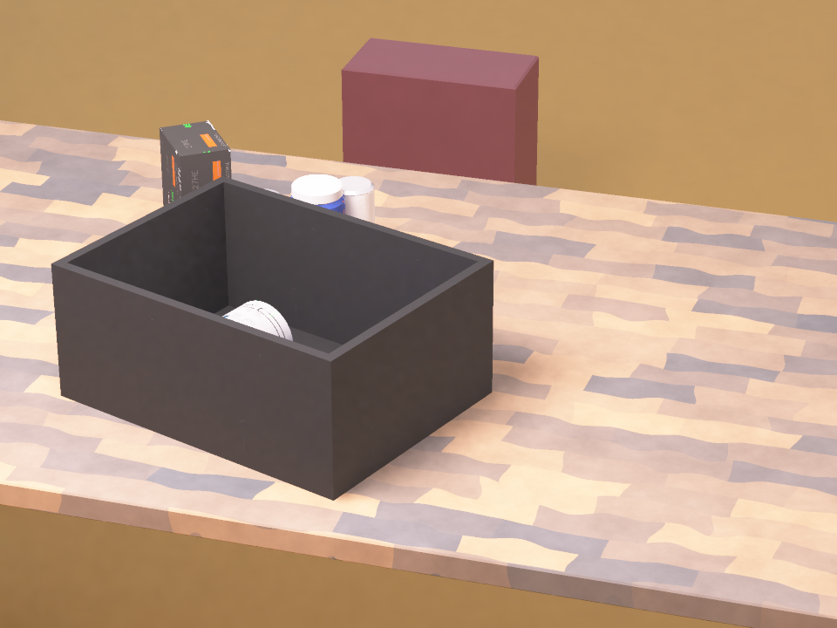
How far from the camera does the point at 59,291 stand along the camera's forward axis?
2.92 meters

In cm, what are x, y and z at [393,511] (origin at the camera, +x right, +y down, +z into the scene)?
(-2.7, 21.1, 276.1)

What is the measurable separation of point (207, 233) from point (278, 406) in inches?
15.96

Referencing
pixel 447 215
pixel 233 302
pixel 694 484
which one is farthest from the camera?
pixel 447 215

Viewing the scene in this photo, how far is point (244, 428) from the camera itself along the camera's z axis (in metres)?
2.82

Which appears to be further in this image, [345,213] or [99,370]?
[345,213]

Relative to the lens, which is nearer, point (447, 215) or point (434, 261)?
point (434, 261)

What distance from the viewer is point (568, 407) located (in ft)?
9.72

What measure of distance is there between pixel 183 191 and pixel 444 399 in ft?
1.59

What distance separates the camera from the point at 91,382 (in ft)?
9.68

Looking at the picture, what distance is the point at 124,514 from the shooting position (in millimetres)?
2787

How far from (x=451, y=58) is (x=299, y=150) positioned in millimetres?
980

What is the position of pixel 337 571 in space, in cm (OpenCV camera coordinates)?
(-13.2, 42.2, 423.2)

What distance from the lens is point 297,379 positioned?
2.74 meters

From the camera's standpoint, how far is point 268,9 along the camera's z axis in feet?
21.61

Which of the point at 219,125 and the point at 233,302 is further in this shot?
the point at 219,125

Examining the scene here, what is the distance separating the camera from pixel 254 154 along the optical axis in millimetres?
3613

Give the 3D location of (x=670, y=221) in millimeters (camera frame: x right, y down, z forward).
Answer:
(333, -123, 3414)

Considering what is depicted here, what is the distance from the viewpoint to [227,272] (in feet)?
10.40

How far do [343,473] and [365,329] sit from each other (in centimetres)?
32.0

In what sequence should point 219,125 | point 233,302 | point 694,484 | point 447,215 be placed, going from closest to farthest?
point 694,484 < point 233,302 < point 447,215 < point 219,125

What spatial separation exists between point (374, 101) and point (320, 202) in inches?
67.80

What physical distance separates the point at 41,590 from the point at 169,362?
1425mm
